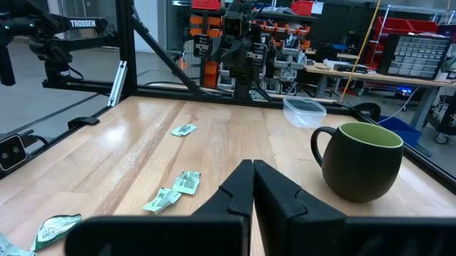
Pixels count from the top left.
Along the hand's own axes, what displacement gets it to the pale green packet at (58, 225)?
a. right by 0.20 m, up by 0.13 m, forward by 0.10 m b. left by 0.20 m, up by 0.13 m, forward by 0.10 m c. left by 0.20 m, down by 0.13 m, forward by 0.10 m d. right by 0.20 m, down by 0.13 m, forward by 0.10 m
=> c
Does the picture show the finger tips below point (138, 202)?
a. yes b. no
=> b
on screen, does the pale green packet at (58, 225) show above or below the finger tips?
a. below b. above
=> a
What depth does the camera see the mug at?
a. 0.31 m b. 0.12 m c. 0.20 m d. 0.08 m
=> a
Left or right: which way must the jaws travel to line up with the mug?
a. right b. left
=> a
